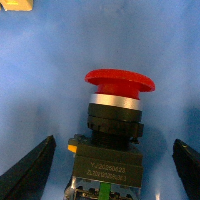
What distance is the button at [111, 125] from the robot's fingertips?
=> ~27 mm
